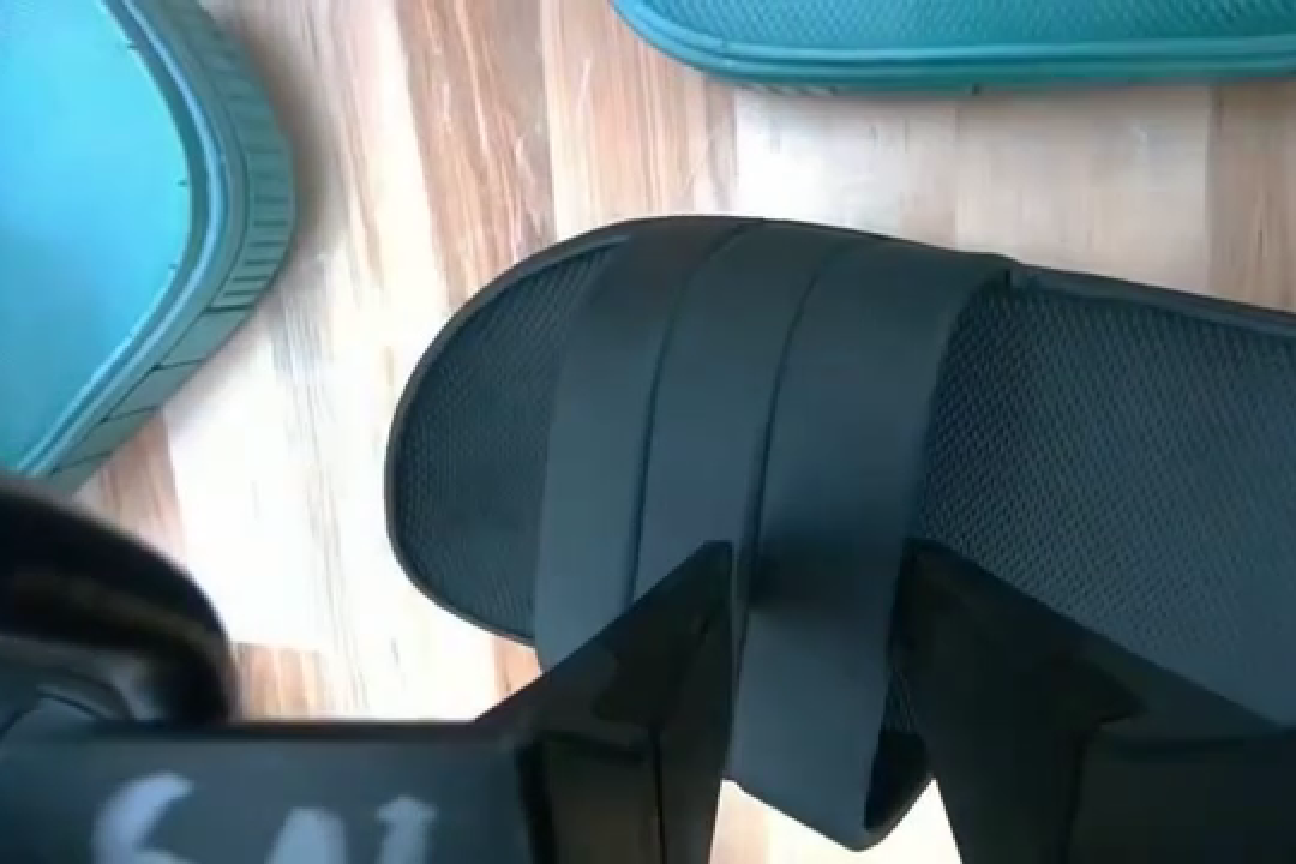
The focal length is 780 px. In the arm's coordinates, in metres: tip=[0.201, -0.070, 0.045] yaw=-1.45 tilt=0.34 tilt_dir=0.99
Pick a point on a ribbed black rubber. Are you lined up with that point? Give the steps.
Ribbed black rubber: at (1220, 466)
Going straight down, the gripper lands at: (821, 575)
Gap right in the picture ≈ 0.060 m
Gap up in the picture ≈ 0.012 m
Picture right, in the arm's axes = (cos(yaw), sin(yaw)) = (cos(-1.45), sin(-1.45)) = (0.121, -0.993)
Picture up, in the arm's axes = (-sin(yaw), cos(yaw)) = (0.993, 0.121)
Move = gap right * picture right + gap up * picture up = 0.060 * (0.121, -0.993) + 0.012 * (0.993, 0.121) = (0.019, -0.058) m
Target = tip + move = (0.201, -0.070) + (0.019, -0.058) = (0.220, -0.128) m
Distance to move = sqrt(0.019^2 + (-0.058)^2) = 0.061 m
Lined up (within 0.02 m)? 0.061 >= 0.02, so no
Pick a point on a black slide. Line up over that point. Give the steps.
Black slide: at (800, 392)
Going straight down, the gripper lands at: (821, 575)
Gap right in the picture ≈ -0.002 m
Gap up in the picture ≈ 0.025 m
Picture right, in the arm's axes = (cos(yaw), sin(yaw)) = (cos(-1.45), sin(-1.45)) = (0.121, -0.993)
Picture up, in the arm's axes = (-sin(yaw), cos(yaw)) = (0.993, 0.121)
Move = gap right * picture right + gap up * picture up = -0.002 * (0.121, -0.993) + 0.025 * (0.993, 0.121) = (0.025, 0.005) m
Target = tip + move = (0.201, -0.070) + (0.025, 0.005) = (0.226, -0.065) m
Distance to move = sqrt(0.025^2 + 0.005^2) = 0.025 m
Lined up to begin with (within 0.02 m)? 0.025 >= 0.02, so no
